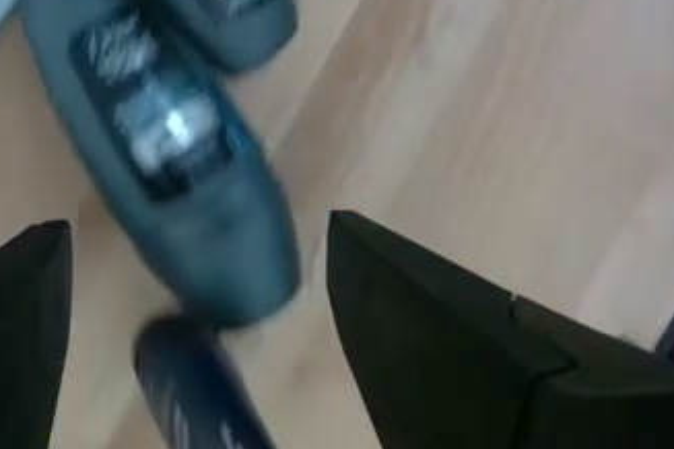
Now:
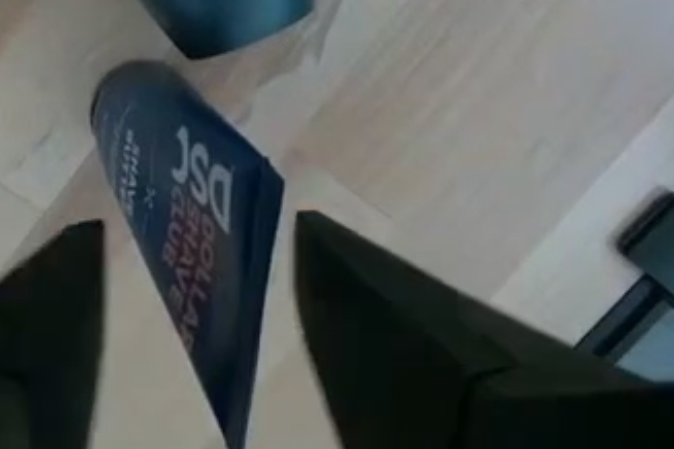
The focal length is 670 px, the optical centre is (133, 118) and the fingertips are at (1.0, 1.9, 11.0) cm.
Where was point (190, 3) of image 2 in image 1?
[208, 296]
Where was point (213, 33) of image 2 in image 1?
[231, 314]
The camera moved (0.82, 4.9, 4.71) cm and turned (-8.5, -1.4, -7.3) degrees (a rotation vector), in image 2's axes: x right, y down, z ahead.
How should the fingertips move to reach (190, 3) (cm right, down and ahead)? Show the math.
In image 1: (208, 296)
Lens distortion: small
Corrected for the turn = (208, 296) rotated by (8.5, 1.4, 7.3) degrees = (206, 202)
Shift in y = 202 − 3 = 199 px
Pixels from centre = 202 − 118 = 84 px
Depth = (focal length × move down − pixels from centre × move ahead) / shift = (670 × 4.9 − 84 × 4.71) / 199 = (3283 − 395.64) / 199 = 2887.36 / 199 = 14.5 cm
Right of the camera = (x − centre x) × depth / focal length = (190 − 133) × 14.5 / 670 = 1.2 cm
Down from the camera = (y − centre y) × depth / focal length = (3 − 118) × 14.5 / 670 = -2.5 cm
Offset = (right, down, depth) − fingertips = (1.2, -2.5, 14.5) − (1.0, 1.9, 11.0) = (0.2, -4.4, 3.5) cm
If I closed now, would that point be between the fingertips? no
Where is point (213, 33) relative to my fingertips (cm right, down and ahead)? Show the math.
In image 1: (231, 314)
Lens distortion: small
Corrected for the turn = (231, 314) rotated by (8.5, 1.4, 7.3) degrees = (226, 222)
Shift in y = 222 − 33 = 189 px
Pixels from centre = 222 − 118 = 104 px
Depth = (focal length × move down − pixels from centre × move ahead) / shift = (670 × 4.9 − 104 × 4.71) / 189 = (3283 − 489.84) / 189 = 2793.16 / 189 = 14.8 cm
Right of the camera = (x − centre x) × depth / focal length = (213 − 133) × 14.8 / 670 = 1.8 cm
Down from the camera = (y − centre y) × depth / focal length = (33 − 118) × 14.8 / 670 = -1.9 cm
Offset = (right, down, depth) − fingertips = (1.8, -1.9, 14.8) − (1.0, 1.9, 11.0) = (0.8, -3.8, 3.8) cm
If I closed now, would that point be between the fingertips? no
